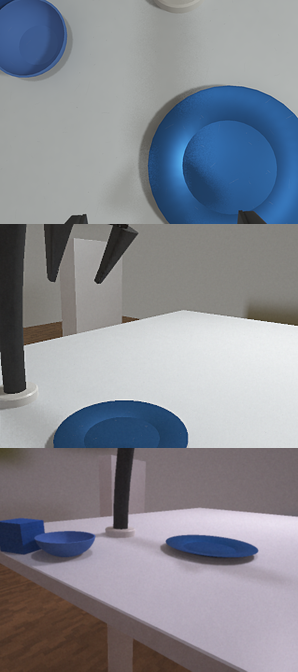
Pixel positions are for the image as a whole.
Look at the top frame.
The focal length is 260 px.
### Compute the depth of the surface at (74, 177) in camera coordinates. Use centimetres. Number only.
37.6

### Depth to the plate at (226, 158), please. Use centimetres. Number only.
35.4

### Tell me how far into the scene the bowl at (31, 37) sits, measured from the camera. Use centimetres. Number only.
40.1

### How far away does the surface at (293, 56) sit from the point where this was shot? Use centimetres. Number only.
36.3

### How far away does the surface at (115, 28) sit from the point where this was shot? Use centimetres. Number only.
39.3

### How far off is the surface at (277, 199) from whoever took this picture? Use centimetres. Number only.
33.9

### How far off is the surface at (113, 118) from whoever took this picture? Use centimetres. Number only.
37.9

